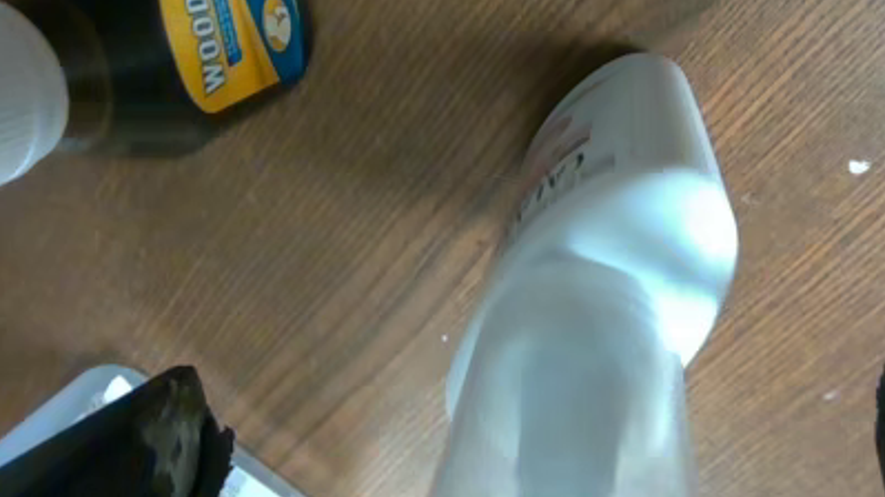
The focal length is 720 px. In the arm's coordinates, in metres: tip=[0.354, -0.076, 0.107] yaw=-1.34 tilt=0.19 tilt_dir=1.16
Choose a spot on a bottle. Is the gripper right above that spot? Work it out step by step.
Bottle: pixel (586, 327)
Spot straight below the gripper: (513, 408)
Gap right in the image ≈ 0.009 m
Gap up in the image ≈ 0.010 m
Image right, in the arm's axes = (cos(yaw), sin(yaw)) = (cos(-1.34), sin(-1.34)) = (0.229, -0.973)
Image up, in the arm's axes = (-sin(yaw), cos(yaw)) = (0.973, 0.229)
Move = gap right × image right + gap up × image up = 0.009 × (0.229, -0.973) + 0.010 × (0.973, 0.229) = (0.012, -0.006) m
Target = tip + move = (0.354, -0.076) + (0.012, -0.006) = (0.366, -0.082) m
Length of the move = √(0.012² + (-0.006)²) = 0.013 m
Lined up (within 0.02 m)? 0.013 < 0.02, so yes
